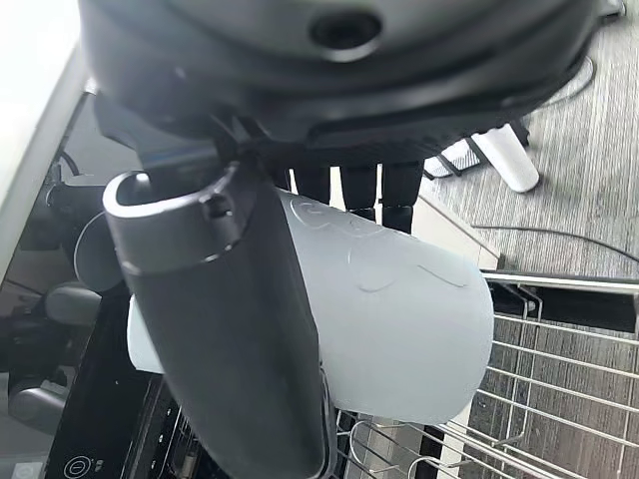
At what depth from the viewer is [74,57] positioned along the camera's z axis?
17.0cm

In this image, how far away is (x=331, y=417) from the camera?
98 millimetres

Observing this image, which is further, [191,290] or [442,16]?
[191,290]

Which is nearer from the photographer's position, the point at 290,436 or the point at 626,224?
the point at 290,436

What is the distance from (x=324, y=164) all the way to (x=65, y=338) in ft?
0.670

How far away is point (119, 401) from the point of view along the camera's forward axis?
0.685ft

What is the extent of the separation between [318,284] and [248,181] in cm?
4.2

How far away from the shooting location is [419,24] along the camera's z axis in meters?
0.041

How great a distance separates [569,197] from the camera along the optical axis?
27.72 inches

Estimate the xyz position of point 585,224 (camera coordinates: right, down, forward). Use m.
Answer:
(0.601, -0.058, 0.668)

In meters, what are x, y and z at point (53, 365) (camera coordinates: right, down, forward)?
(-0.160, 0.070, 0.183)

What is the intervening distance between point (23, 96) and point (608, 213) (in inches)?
36.48

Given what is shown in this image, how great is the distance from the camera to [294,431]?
8.4 centimetres

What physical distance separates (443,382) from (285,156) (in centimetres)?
9.0

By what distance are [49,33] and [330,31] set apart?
0.692 ft

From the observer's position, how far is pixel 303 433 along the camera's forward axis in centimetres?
8.6

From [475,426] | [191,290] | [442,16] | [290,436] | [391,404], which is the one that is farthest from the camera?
[475,426]

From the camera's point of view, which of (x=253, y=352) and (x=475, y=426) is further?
(x=475, y=426)

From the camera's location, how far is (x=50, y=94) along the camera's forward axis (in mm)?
164

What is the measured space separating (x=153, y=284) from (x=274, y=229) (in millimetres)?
28

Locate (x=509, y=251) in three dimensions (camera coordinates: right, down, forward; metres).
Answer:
(0.480, 0.005, 0.747)

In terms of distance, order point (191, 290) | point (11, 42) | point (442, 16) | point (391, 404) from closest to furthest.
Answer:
1. point (442, 16)
2. point (191, 290)
3. point (391, 404)
4. point (11, 42)

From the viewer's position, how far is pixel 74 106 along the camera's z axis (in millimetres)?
174
